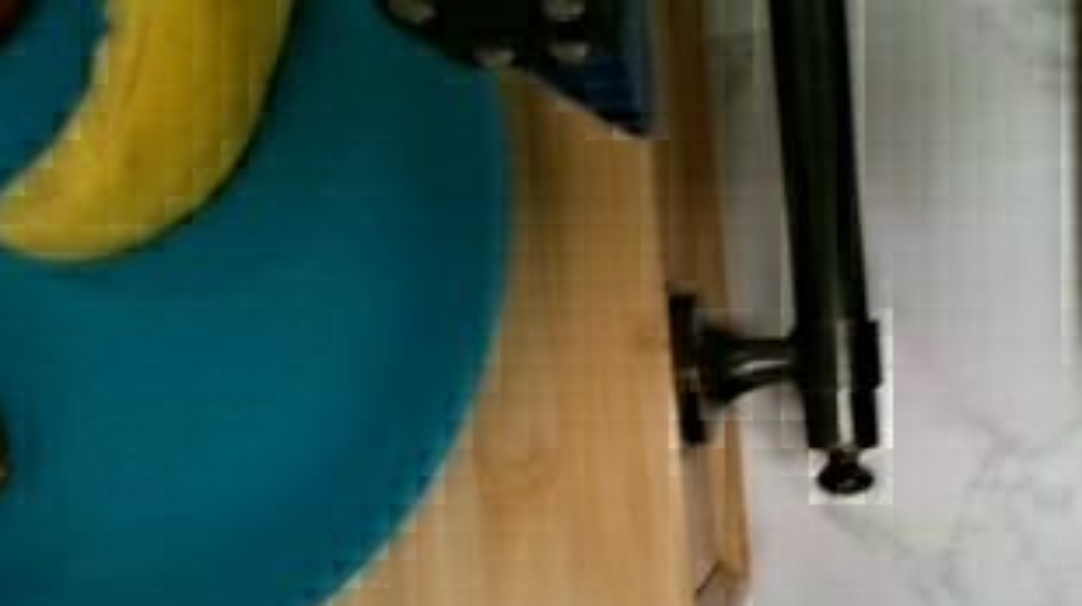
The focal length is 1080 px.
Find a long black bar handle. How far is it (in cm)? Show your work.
Location: (838, 376)
Endpoints: (791, 249), (864, 241)
Size in pixels = √((864 - 791)² + (249 - 241)²) = 73 px
Real size ≈ 2.0 cm
Depth = focal length · real size / size in pixels = 1080 · 2.0 / 73 = 29.6 cm
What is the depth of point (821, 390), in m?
0.299
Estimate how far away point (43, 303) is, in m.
0.287
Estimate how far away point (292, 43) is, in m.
0.264
